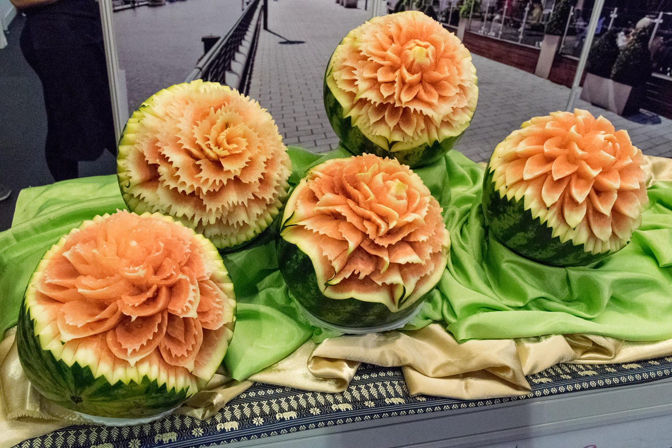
Less than 32 centimeters between the lens and the carved watermelon at (x=126, y=316)? True or false?
False
How far away does the spot at pixel (x=363, y=174) sit from the point where this was shot in centimeters? No need to be exact.
60 centimeters
Quick check: how far is the carved watermelon at (x=126, y=316) from the spot at pixel (x=168, y=135) in centimeters? No need to be exact.
23 centimeters
So how far away from us is the spot at pixel (x=196, y=161) in this picture in centimeters? No need to be exact.
60 centimeters
So how far away from us is the spot at pixel (x=562, y=184) in this picture in centimeters? No need to be exact.
66 centimeters
How far off is the spot at pixel (x=168, y=135) from whoever took this picture in centimeters? No need to be exact.
60 centimeters
